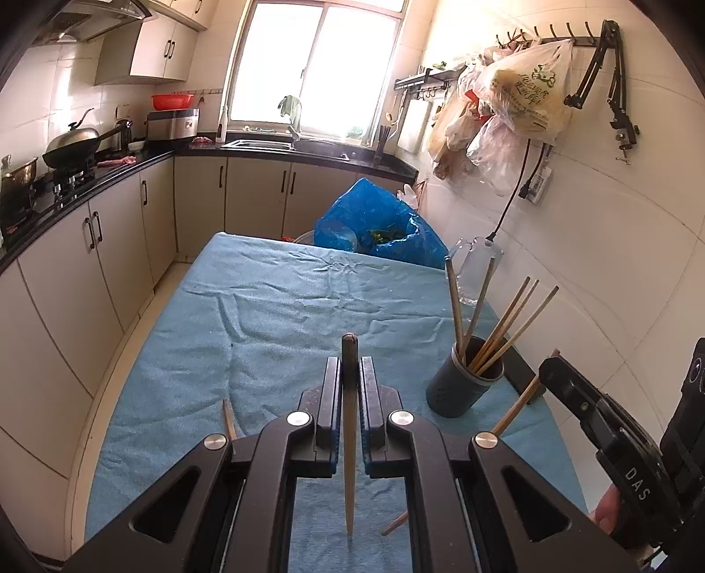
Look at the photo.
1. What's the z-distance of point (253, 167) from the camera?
About 131.1 centimeters.
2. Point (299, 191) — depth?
About 143.5 centimeters.
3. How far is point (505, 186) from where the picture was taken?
About 67.6 centimeters.
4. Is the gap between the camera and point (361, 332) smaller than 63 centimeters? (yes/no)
Yes.
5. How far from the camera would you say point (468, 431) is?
About 33.4 centimeters.
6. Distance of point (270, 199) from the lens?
About 144.2 centimeters.
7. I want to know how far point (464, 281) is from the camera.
About 60.7 centimeters.
